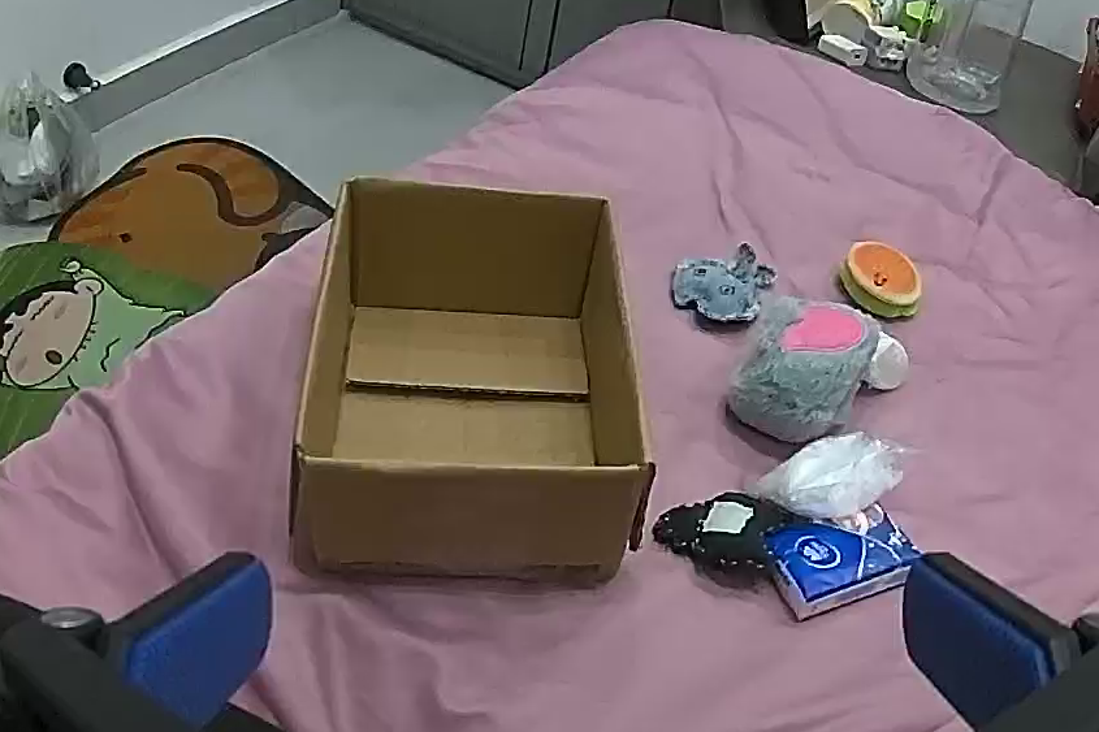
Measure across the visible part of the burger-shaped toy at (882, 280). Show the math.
True size ≈ 6.5 cm
Edges: (841, 260), (920, 299)
Apparent size = √((920 - 841)² + (299 - 260)²) = 88 px
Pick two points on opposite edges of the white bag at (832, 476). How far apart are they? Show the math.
True size ≈ 4.6 cm
Edges: (812, 442), (855, 514)
Apparent size = √((855 - 812)² + (514 - 442)²) = 84 px
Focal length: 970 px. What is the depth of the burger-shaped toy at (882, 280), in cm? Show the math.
Distance = focal length · true size / apparent size = 970 · 6.5 / 88 = 71.6 cm
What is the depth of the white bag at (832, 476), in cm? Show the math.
Distance = focal length · true size / apparent size = 970 · 4.6 / 84 = 53.1 cm
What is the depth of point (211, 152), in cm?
148.8
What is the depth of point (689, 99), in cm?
84.2
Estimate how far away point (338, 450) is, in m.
0.514
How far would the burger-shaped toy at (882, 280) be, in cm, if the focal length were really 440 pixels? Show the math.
Distance = focal length · true size / apparent size = 440 · 6.5 / 88 = 32.5 cm
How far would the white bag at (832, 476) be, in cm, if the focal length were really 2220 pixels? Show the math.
Distance = focal length · true size / apparent size = 2220 · 4.6 / 84 = 121.6 cm
